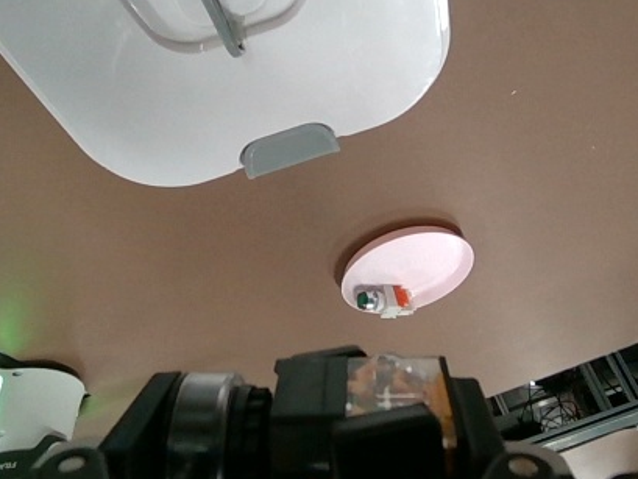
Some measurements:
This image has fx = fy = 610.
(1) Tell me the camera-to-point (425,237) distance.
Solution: 29.9 inches
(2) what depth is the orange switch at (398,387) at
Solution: 5.6 inches
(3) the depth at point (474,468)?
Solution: 4.8 inches
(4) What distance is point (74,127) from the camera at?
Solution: 13.9 inches
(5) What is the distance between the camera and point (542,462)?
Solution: 4.5 inches
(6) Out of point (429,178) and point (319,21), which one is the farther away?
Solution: point (429,178)
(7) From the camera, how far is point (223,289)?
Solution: 30.9 inches
